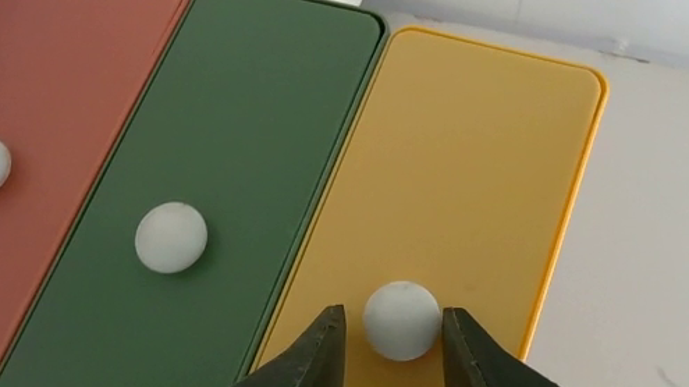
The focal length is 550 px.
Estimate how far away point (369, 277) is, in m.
0.155
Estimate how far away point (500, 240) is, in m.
0.155
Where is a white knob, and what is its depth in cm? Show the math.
Location: (171, 235)
Endpoints: (134, 238), (208, 238)
Size in pixels = 208 - 134 = 74 px
Actual size: about 2.1 cm
Distance = focal length * actual size / size in pixels = 550 * 2.1 / 74 = 15.6 cm
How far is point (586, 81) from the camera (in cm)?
16.4
